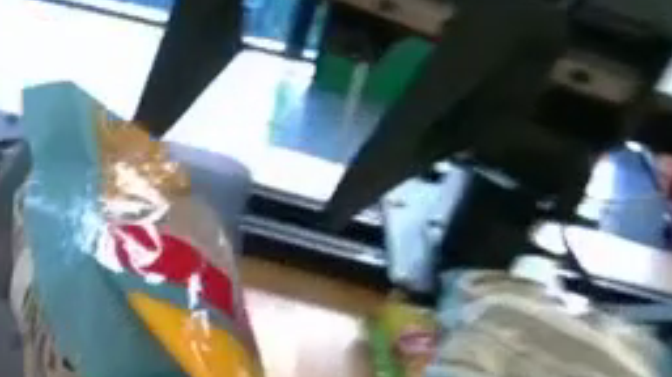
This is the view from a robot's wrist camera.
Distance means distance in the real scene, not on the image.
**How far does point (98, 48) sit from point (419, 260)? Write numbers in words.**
Two hundred sixty-six centimetres

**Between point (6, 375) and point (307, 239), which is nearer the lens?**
Point (6, 375)

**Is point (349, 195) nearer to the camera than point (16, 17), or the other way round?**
Point (349, 195)

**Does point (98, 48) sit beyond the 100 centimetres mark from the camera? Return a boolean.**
True

